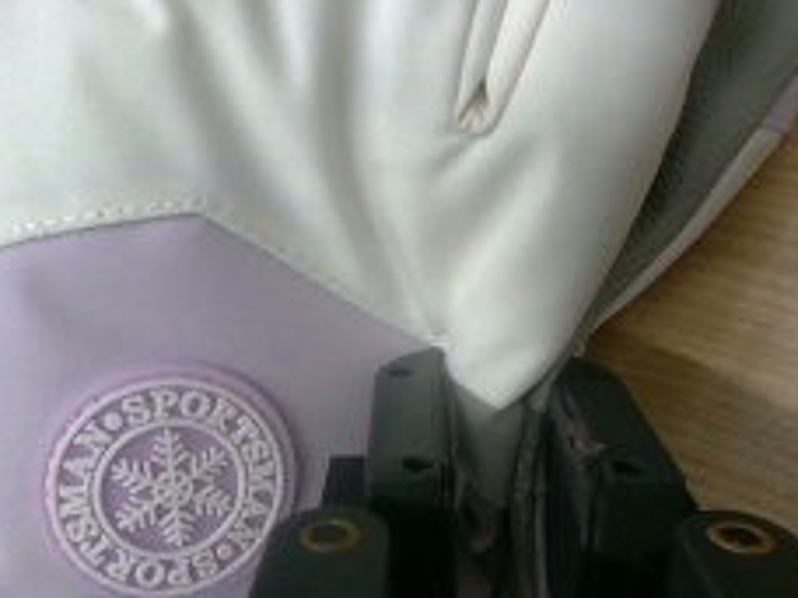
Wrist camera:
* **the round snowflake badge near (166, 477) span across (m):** 0.03
